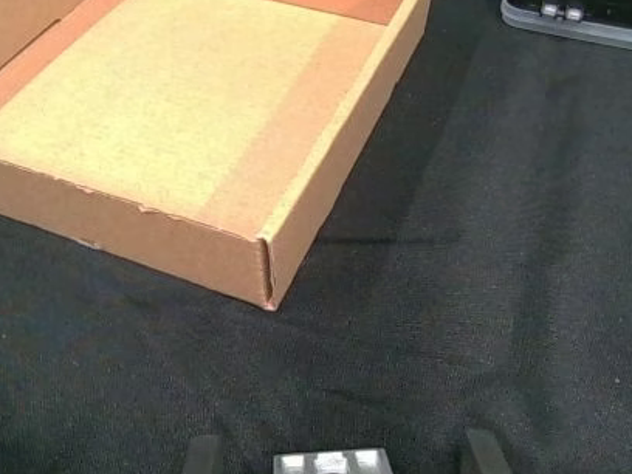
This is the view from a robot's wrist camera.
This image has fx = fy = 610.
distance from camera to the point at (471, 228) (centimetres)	25.4
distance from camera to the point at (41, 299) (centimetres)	22.7
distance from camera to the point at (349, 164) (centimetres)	26.4
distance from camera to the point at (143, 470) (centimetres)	18.9
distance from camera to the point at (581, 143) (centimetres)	28.8
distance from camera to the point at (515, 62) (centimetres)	32.6
